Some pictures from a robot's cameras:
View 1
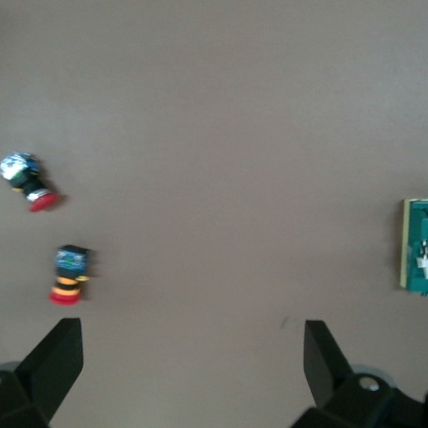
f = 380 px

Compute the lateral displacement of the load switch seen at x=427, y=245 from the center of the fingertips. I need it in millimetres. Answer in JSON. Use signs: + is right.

{"right_mm": 278}

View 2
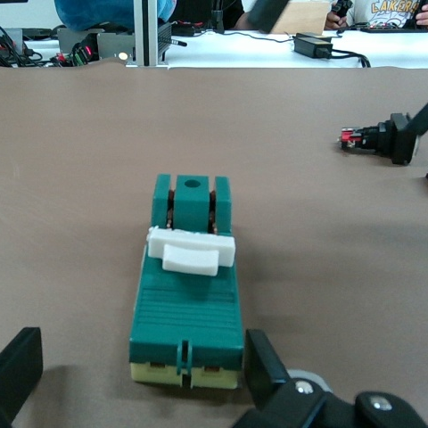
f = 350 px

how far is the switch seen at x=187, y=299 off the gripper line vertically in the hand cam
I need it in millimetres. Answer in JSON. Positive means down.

{"down_mm": -30}

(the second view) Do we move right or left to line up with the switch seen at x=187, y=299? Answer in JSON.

{"result": "right"}

